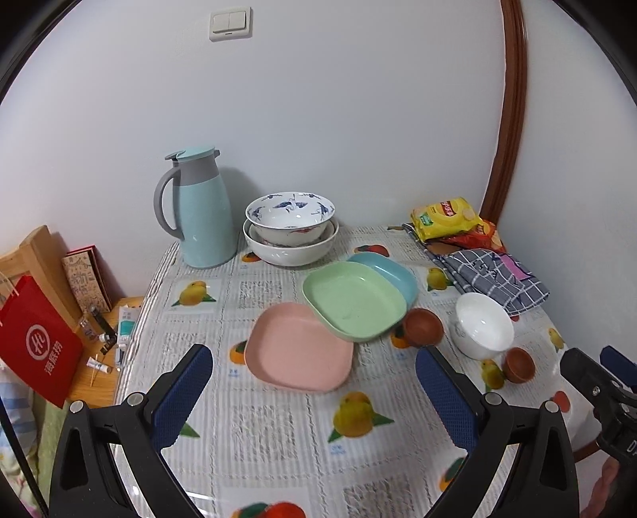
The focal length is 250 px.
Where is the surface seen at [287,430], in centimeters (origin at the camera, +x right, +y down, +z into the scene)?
(-3.2, 18.3, 25.1)

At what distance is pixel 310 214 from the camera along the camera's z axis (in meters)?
0.540

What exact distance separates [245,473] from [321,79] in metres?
0.683

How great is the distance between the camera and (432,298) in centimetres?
43.4

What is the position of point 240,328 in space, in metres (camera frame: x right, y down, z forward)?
(-0.116, 0.079, 0.365)

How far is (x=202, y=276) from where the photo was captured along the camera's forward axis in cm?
45.5

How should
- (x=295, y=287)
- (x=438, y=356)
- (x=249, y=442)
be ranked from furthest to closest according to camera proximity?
1. (x=295, y=287)
2. (x=249, y=442)
3. (x=438, y=356)

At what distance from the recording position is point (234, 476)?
197mm

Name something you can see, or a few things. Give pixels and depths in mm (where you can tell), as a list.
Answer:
- light-blue thermos jug [203, 207]: 404 mm
- pink plate [299, 348]: 339 mm
- table [259, 418]: 260 mm
- blue plate [384, 273]
- checked cloth [494, 277]
- white bowl [483, 325]: 350 mm

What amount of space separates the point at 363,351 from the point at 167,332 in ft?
1.029

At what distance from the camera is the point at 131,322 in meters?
0.497

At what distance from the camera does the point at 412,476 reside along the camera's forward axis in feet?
0.652

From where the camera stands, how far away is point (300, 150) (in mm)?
501

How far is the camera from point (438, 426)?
24.8cm

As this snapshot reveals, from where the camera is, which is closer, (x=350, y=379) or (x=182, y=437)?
(x=182, y=437)

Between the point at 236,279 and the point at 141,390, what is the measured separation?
267 mm

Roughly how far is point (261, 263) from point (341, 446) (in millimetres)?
369

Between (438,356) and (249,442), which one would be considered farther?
(249,442)
